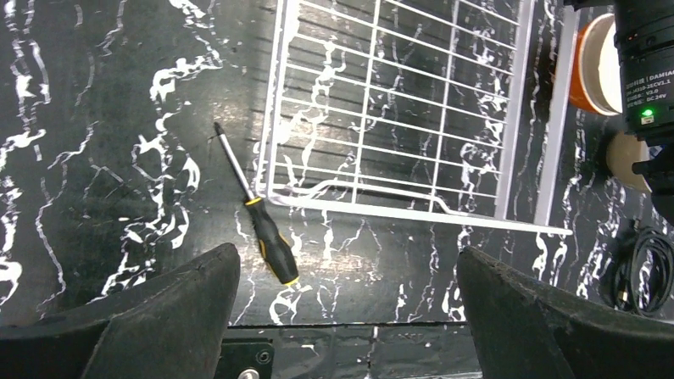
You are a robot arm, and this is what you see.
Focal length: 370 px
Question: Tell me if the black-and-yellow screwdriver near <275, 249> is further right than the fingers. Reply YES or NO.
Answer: NO.

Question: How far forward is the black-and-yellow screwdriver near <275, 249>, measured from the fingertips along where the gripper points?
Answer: 9.9 centimetres.

